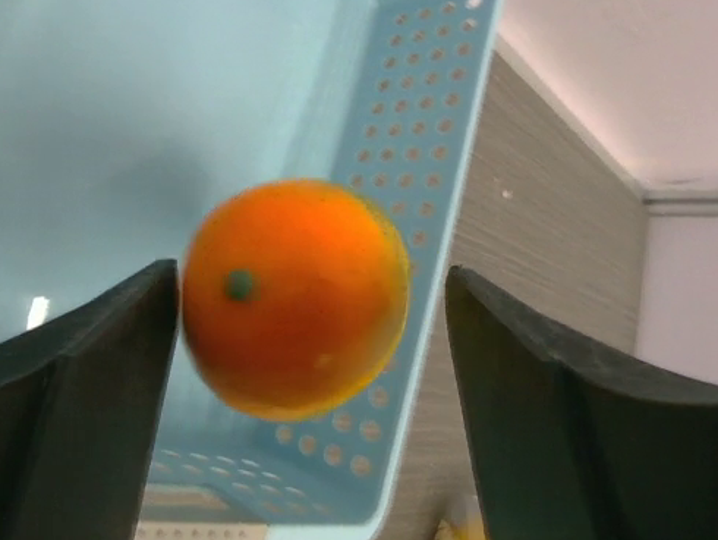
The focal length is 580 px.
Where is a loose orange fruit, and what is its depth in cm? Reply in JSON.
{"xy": [293, 297], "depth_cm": 12.9}
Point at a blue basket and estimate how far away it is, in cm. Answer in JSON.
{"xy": [437, 75], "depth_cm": 30.2}
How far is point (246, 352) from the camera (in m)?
0.129
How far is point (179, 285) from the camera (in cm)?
15.0
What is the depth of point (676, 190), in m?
0.761
